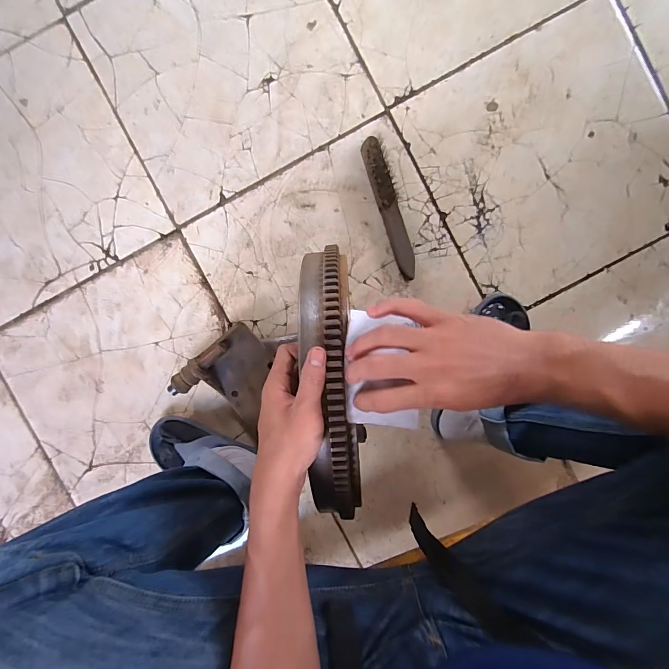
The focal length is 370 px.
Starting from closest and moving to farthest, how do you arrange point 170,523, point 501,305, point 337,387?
1. point 337,387
2. point 170,523
3. point 501,305

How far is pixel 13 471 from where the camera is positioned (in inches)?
24.75

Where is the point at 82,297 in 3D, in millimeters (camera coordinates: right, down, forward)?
(-445, -63, 637)

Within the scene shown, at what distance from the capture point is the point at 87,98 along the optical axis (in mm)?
631

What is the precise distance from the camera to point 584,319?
2.165 ft

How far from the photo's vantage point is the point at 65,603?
23.1 centimetres

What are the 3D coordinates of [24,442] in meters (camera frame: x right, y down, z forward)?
(-0.559, 0.195, 0.632)

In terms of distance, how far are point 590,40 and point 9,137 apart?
3.157 ft

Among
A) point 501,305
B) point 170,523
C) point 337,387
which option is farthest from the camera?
point 501,305

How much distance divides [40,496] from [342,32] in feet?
3.14

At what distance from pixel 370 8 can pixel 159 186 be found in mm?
449

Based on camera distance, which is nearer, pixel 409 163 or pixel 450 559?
pixel 450 559

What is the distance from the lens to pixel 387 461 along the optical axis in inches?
25.55

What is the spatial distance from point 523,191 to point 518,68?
19.4cm

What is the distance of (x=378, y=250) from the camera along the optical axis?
643mm

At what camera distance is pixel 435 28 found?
2.082 ft

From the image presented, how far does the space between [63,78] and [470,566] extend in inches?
36.53

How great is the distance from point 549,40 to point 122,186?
0.74 metres

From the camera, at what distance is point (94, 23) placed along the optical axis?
62.9cm

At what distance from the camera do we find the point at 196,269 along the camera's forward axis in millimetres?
641

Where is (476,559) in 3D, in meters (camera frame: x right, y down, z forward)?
(0.142, 0.228, 0.373)

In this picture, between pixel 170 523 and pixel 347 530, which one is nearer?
pixel 170 523

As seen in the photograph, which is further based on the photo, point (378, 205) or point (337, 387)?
point (378, 205)
